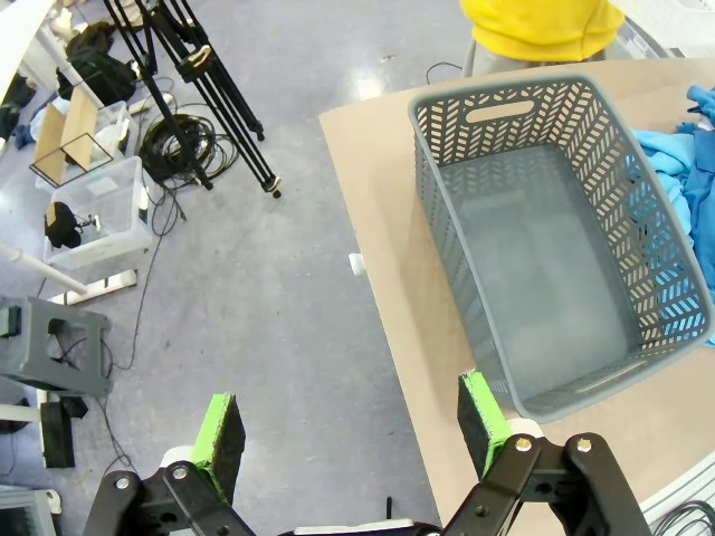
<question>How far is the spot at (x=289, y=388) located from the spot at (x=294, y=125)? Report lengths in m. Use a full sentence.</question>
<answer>The straight-line distance between the spot at (x=289, y=388) and the spot at (x=294, y=125) is 1.04 m.</answer>
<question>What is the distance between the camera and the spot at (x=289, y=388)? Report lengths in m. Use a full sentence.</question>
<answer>The distance from the camera to the spot at (x=289, y=388) comes out to 1.27 m.</answer>
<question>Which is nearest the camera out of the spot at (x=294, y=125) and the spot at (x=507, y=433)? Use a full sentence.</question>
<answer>For the spot at (x=294, y=125) versus the spot at (x=507, y=433), closer to the camera is the spot at (x=507, y=433).</answer>
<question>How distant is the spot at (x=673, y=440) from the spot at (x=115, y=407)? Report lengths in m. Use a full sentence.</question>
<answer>The estimated distance from the spot at (x=673, y=440) to the spot at (x=115, y=407) is 1.64 m.</answer>
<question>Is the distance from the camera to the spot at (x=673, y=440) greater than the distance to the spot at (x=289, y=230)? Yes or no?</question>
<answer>no</answer>
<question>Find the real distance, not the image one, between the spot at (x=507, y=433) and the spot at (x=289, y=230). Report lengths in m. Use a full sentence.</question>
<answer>The 3D distance between the spot at (x=507, y=433) and the spot at (x=289, y=230) comes to 1.39 m.</answer>
